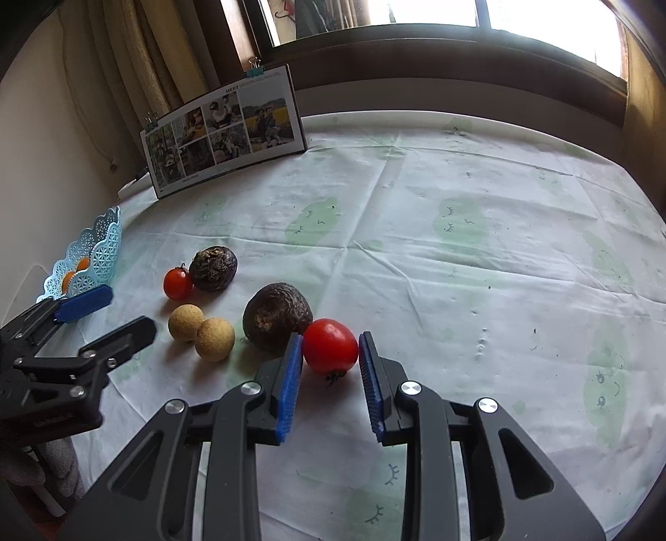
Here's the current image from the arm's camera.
Operator: From where this photo was taken, how far away is the dark wrinkled fruit near <276, 318>?
Robot: 13.2 centimeters
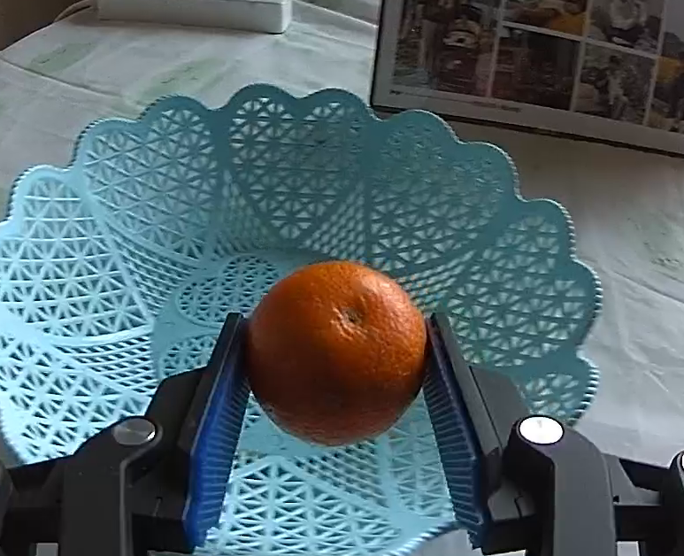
Operator: From where this photo was taken, how far away is the blue basket near <126, 251>?
Robot: 22.0 centimeters
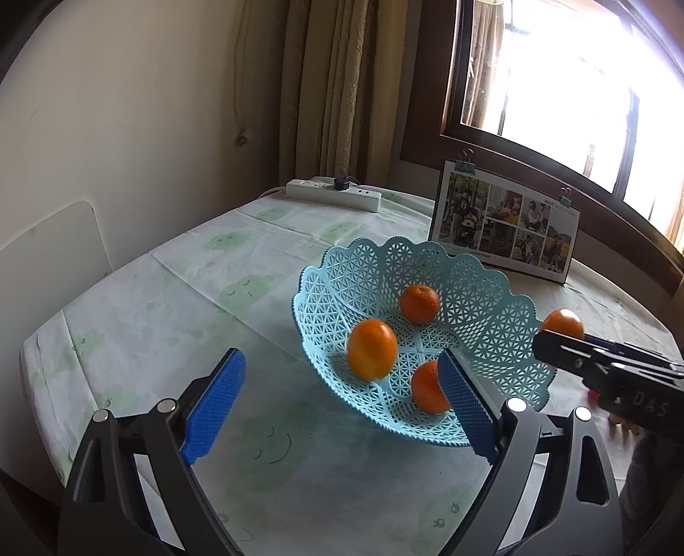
Operator: From where this photo was taken, how far away is the spot at pixel <160, 238>?
Robot: 56.6 centimeters
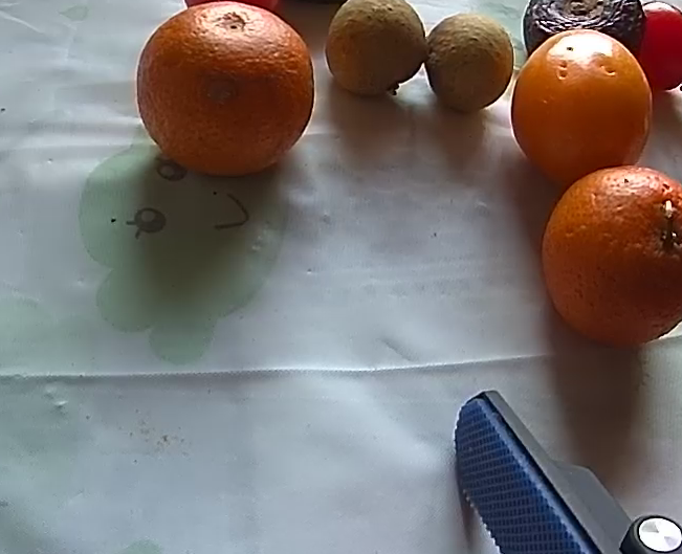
Operator: From where this photo was taken, how far away is the largest near <224, 89>?
Robot: 12.1 centimeters
